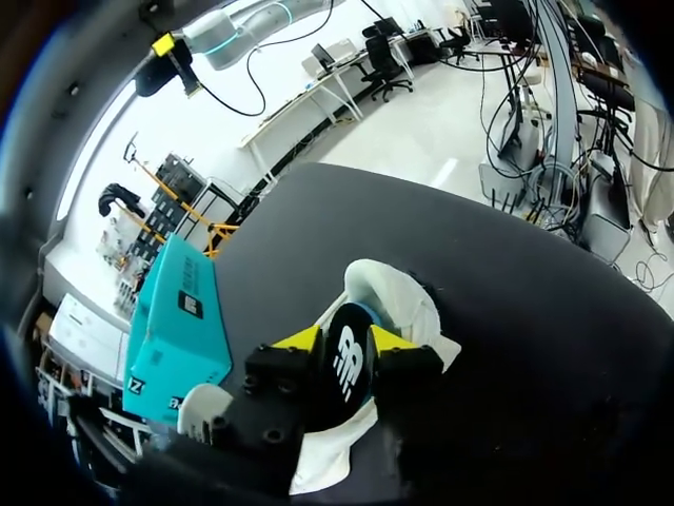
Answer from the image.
Determine whether the shoe at (405, 300) is located at a distance greater than 5cm from the camera. (yes/no)
Answer:
yes
Checking: how far is the teal shoebox at (174, 327) from my camera right now? Report lengths in cm. Answer in a sentence.
Answer:
The range from the camera to the teal shoebox at (174, 327) is 25.7cm.
Which is the closer of the two, the spot at pixel (377, 131) or the spot at pixel (238, 333)? Answer in a sentence.
Answer:
The nearer to the camera, of the spot at pixel (377, 131) and the spot at pixel (238, 333), is the spot at pixel (238, 333).
